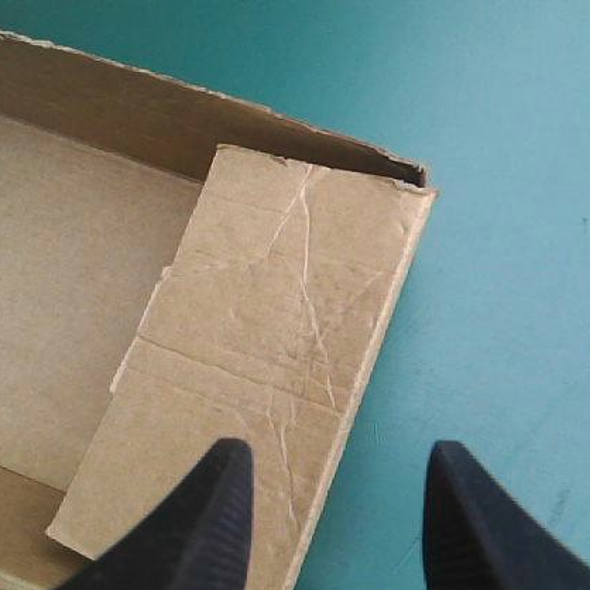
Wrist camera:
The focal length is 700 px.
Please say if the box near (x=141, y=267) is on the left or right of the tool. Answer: Left
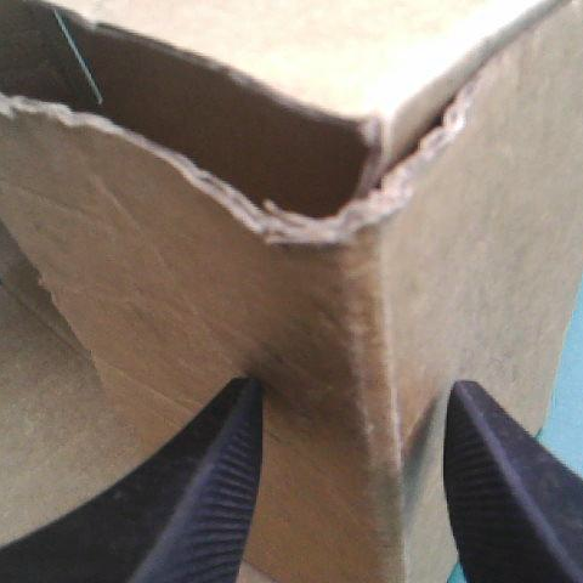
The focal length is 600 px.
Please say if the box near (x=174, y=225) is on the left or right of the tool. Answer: Left
